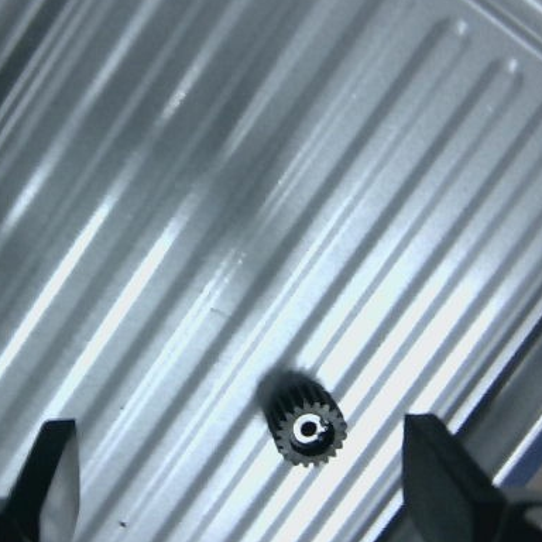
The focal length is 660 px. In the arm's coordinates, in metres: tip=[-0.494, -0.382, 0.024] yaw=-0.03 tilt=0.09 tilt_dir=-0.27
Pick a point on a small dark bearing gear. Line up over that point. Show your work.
Small dark bearing gear: pixel (306, 424)
Where the gripper would land: (218, 381)
Error right in the picture ≈ 0.025 m
Error up in the picture ≈ -0.013 m
Picture right, in the arm's axes = (cos(yaw), sin(yaw)) = (cos(-0.03), sin(-0.03)) = (1.000, -0.030)
Picture up, in the arm's axes = (-sin(yaw), cos(yaw)) = (0.030, 1.000)
Move = error right × picture right + error up × picture up = 0.025 × (1.000, -0.030) + (-0.013) × (0.030, 1.000) = (0.025, -0.014) m
New position = tip + move = (-0.494, -0.382) + (0.025, -0.014) = (-0.469, -0.396) m
Length of the move = √(0.025² + (-0.014)²) = 0.029 m
Already lined up (within 0.02 m)? 0.029 ≥ 0.02, so no
